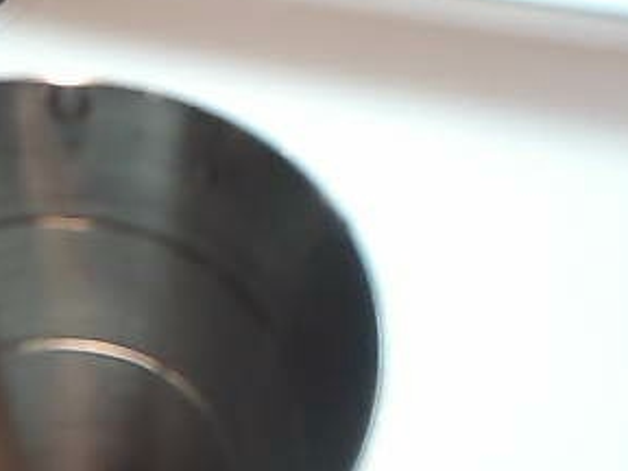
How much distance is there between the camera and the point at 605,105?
41.7cm

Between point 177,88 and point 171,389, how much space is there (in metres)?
0.311

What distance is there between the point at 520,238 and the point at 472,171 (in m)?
0.040

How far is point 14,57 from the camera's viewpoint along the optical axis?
1.413 feet

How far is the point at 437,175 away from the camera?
37.4 centimetres

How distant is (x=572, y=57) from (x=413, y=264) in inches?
6.50

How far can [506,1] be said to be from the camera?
0.491 metres

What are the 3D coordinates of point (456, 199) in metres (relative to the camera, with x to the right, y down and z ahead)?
(0.050, -0.013, 0.362)

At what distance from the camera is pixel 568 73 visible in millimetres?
438

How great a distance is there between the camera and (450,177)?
37.3cm

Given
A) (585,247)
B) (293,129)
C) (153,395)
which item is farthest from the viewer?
(293,129)

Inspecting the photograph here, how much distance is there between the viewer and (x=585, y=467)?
27.1 centimetres

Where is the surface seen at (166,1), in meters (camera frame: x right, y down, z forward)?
(-0.072, -0.116, 0.483)

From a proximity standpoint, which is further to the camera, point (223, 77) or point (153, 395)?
point (223, 77)

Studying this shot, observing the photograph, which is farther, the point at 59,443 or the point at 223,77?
the point at 223,77

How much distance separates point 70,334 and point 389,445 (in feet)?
0.553

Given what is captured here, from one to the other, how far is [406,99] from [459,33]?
2.60 inches

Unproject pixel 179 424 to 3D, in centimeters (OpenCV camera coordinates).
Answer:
(-1.6, 2.3, 12.0)

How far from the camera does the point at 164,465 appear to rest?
4.79 inches

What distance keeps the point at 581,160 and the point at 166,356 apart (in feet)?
0.969

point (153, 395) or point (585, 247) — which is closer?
point (153, 395)

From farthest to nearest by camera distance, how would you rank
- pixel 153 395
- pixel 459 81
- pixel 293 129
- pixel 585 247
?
pixel 459 81 > pixel 293 129 > pixel 585 247 > pixel 153 395

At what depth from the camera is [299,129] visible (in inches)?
15.56
